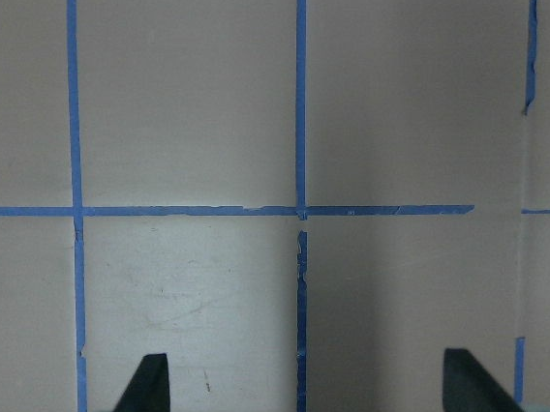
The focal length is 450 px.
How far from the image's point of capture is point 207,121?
18.75 inches

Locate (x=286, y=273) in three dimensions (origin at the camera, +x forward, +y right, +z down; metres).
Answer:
(0.491, 0.012, 0.073)

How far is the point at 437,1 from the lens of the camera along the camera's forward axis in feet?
1.551

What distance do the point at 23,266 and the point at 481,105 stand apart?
1.716 ft

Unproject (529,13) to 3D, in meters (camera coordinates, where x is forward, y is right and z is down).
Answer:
(0.476, 0.270, -0.205)

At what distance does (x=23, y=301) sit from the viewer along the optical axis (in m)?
0.486

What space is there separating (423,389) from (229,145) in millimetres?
344

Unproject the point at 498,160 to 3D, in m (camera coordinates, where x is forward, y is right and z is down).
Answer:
(0.487, 0.240, -0.050)

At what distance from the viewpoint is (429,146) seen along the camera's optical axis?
484 mm

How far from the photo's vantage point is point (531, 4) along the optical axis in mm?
475

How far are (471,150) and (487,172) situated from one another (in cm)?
3.0

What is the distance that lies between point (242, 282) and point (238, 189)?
0.337 feet

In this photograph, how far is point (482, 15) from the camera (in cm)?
47.5

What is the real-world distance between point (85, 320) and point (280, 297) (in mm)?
214

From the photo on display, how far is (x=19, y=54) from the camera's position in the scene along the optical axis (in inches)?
18.36

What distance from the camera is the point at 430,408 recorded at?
506mm

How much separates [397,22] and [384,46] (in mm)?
28

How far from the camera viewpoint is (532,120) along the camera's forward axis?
485mm
